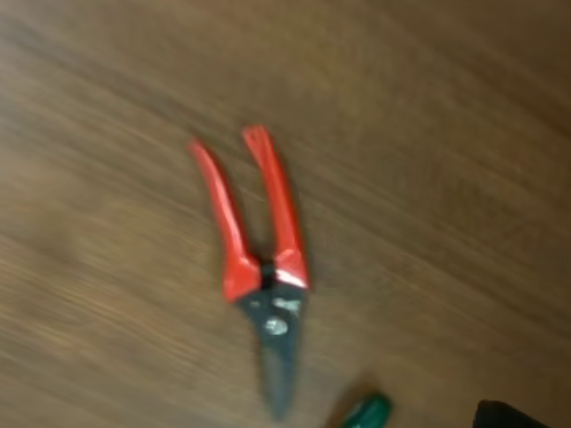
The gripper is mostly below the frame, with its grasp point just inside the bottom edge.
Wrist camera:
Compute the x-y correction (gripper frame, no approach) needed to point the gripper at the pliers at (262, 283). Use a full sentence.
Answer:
The alignment correction needed for the pliers at (262, 283) in the gripper's own frame is 2.6cm right and 8.4cm down.
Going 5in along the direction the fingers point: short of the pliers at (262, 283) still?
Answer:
Yes
